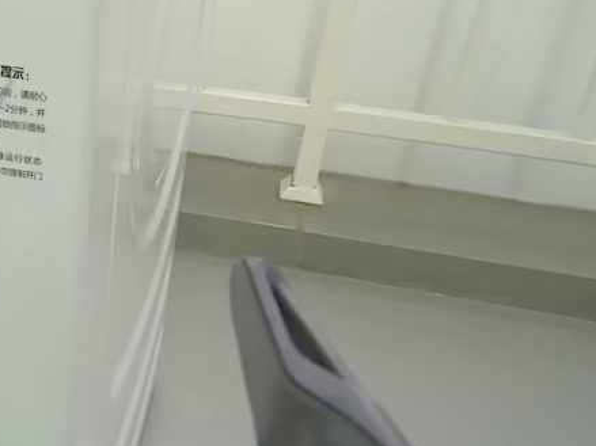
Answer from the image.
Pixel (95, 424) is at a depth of 37 centimetres.
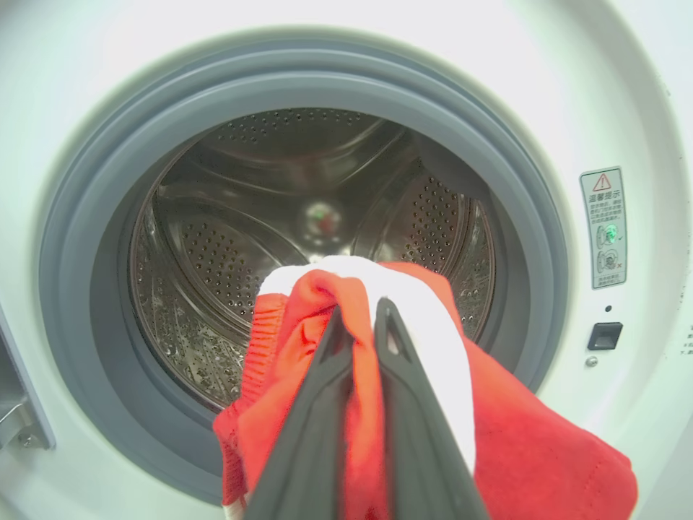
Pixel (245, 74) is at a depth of 18 centimetres.
